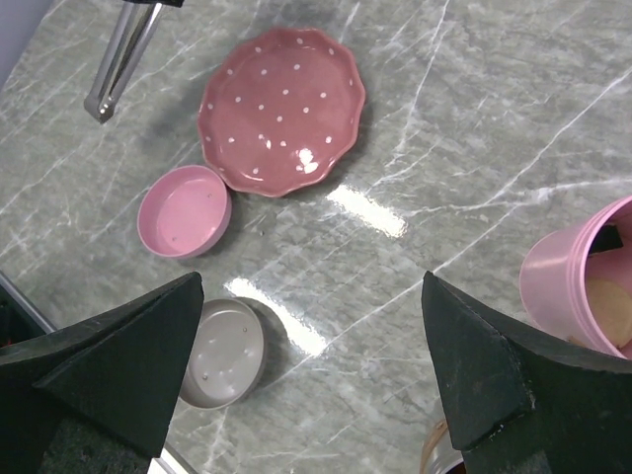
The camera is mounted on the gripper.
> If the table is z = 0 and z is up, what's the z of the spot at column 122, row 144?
0.0 cm
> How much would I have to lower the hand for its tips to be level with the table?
24.9 cm
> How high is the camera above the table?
39.2 cm
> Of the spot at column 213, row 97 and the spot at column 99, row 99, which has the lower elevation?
The spot at column 213, row 97
